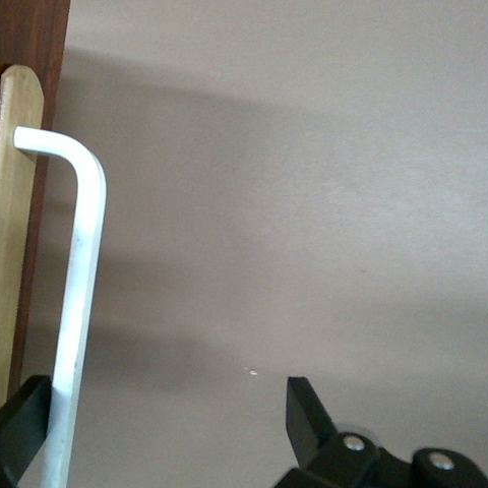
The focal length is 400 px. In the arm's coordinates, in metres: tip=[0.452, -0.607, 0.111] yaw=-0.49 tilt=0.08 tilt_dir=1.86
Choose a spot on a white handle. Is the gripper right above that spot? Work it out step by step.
White handle: pixel (48, 142)
Where the gripper would land: (190, 329)
Offset right in the picture ≈ -0.036 m
Offset up in the picture ≈ 0.100 m
Picture right, in the arm's axes = (cos(yaw), sin(yaw)) = (cos(-0.49), sin(-0.49)) = (0.882, -0.471)
Picture up, in the arm's axes = (-sin(yaw), cos(yaw)) = (0.471, 0.882)
Move = offset right × picture right + offset up × picture up = -0.036 × (0.882, -0.471) + 0.100 × (0.471, 0.882) = (0.015, 0.105) m
New position = tip + move = (0.452, -0.607) + (0.015, 0.105) = (0.467, -0.502) m
Distance to move = √(0.015² + 0.105²) = 0.106 m
Lined up (within 0.02 m)? 0.106 ≥ 0.02, so no
